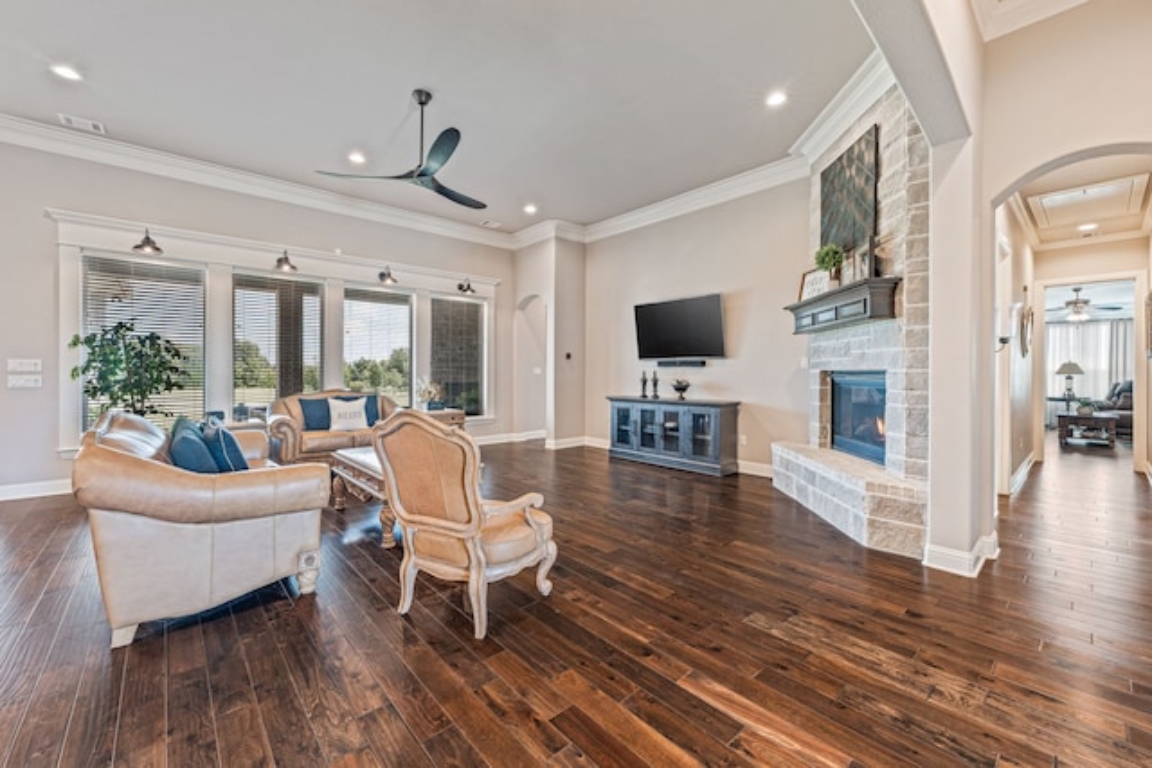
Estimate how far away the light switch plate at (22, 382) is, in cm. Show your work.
Endpoints: (6, 381), (42, 381)
Real size ≈ 33.3 cm
Size in pixels = 42 − 6 = 36 px
Focal length ≈ 480 px
Depth = focal length × real size ÷ size in pixels = 480 × 33.3 ÷ 36 = 444.0 cm
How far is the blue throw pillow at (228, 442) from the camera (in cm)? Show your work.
Endpoints: (208, 417), (237, 472)
Real size ≈ 34.5 cm
Size in pixels = √((237 − 208)² + (472 − 417)²) = 62 px
Depth = focal length × real size ÷ size in pixels = 480 × 34.5 ÷ 62 = 267.1 cm
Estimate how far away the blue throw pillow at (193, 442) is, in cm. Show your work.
Endpoints: (178, 417), (201, 473)
Real size ≈ 31.5 cm
Size in pixels = √((201 − 178)² + (473 − 417)²) = 61 px
Depth = focal length × real size ÷ size in pixels = 480 × 31.5 ÷ 61 = 247.9 cm
